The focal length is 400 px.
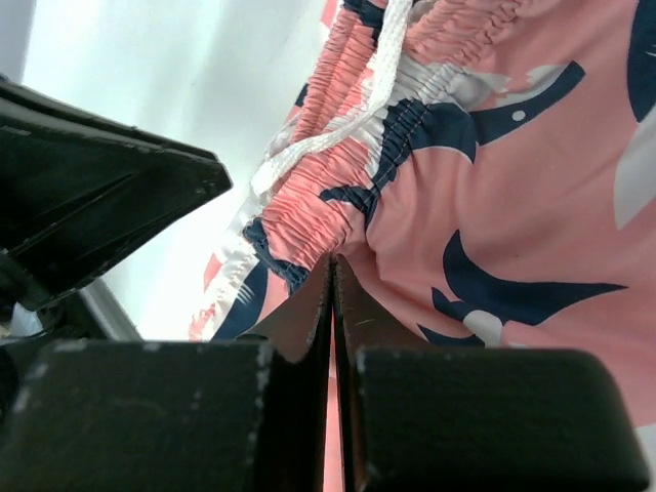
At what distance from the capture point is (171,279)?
0.297 m

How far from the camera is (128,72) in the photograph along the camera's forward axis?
0.322 m

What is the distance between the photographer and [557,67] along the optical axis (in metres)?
0.154

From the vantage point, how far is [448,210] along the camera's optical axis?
0.176 meters

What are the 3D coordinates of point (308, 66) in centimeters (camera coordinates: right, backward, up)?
(-1.4, -22.3, 10.3)

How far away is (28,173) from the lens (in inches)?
5.26

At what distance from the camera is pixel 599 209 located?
14.4 centimetres

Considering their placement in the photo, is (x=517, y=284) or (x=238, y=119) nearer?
(x=517, y=284)

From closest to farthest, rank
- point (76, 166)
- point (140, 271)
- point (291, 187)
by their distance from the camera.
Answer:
point (76, 166) < point (291, 187) < point (140, 271)

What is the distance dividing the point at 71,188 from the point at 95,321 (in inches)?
9.93

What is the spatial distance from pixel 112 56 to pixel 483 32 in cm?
31.1

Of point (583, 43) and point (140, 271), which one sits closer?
point (583, 43)

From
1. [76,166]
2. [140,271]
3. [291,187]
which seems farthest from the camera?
[140,271]

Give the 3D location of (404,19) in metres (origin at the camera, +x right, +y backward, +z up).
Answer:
(0.032, -0.179, 0.103)

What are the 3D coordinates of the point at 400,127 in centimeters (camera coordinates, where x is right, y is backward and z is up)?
(3.1, -18.3, 5.6)

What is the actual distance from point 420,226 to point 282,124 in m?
0.105

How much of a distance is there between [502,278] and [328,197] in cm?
8.4

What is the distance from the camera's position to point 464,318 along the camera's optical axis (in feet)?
0.552

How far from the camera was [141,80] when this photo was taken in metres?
0.312

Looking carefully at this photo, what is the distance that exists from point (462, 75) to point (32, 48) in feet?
1.566

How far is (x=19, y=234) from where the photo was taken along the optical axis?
14.0 centimetres

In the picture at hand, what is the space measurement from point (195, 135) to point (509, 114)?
20.4 centimetres

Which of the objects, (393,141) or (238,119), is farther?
(238,119)
